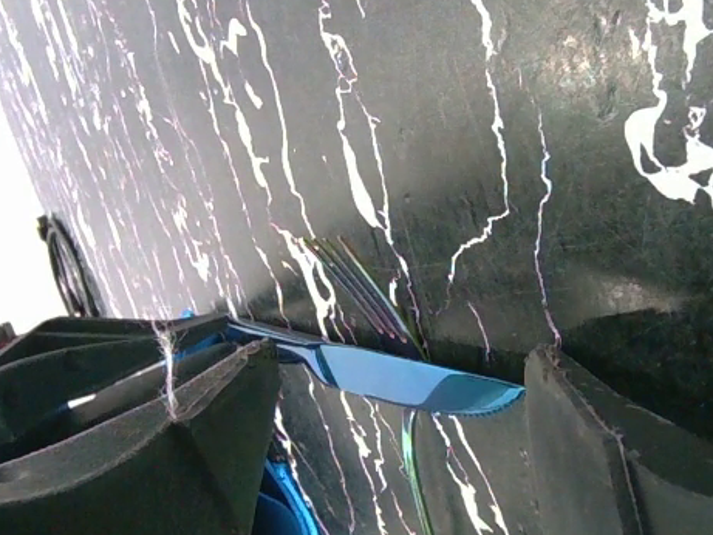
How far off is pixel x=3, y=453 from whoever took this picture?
235 millimeters
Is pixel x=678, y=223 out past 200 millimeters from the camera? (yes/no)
No
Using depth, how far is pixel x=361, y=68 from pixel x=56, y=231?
687 millimeters
